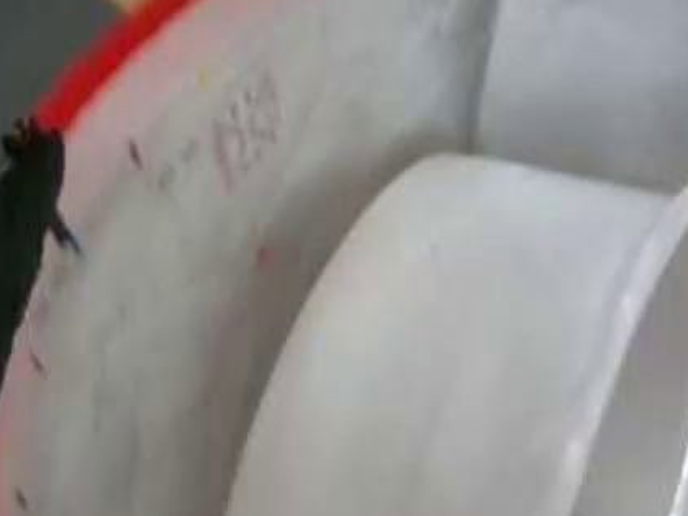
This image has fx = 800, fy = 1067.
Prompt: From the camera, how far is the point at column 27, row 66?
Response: From where the picture was taken, the point at column 27, row 66 is about 46.0 cm away.

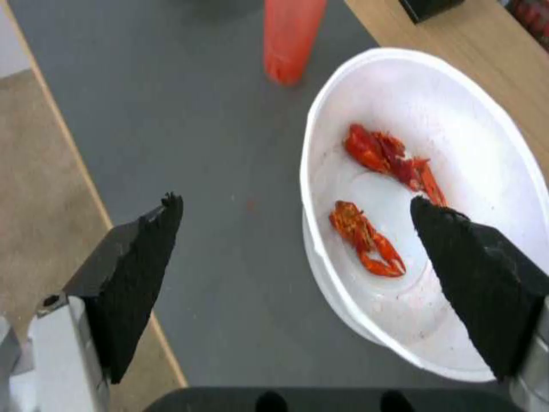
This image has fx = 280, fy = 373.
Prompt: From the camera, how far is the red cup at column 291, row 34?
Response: From where the picture was taken, the red cup at column 291, row 34 is about 30.4 cm away.

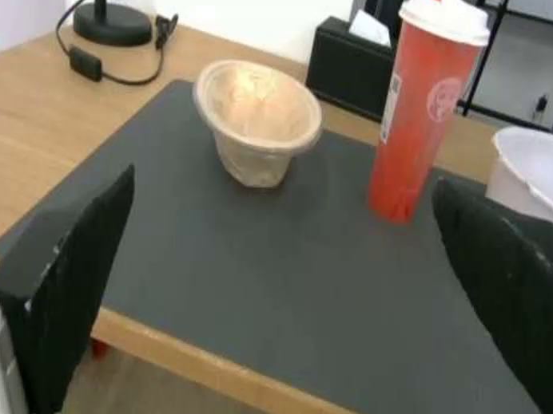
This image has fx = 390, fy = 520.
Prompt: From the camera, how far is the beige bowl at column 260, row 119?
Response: From where the picture was taken, the beige bowl at column 260, row 119 is about 52.0 cm away.

